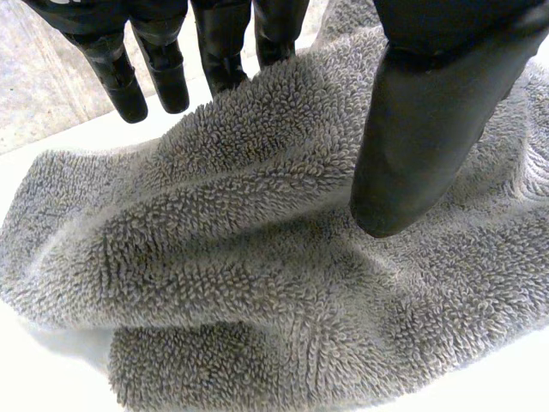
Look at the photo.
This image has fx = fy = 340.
distance from the point at 49,91 to the point at 41,101, in inches? Leave out the unit.
0.9
distance from the point at 196,81 to the point at 9,131, in inches? Leave out the unit.
13.7
distance from the point at 81,86 to the point at 45,63, in inches? Leave out the unit.
2.4
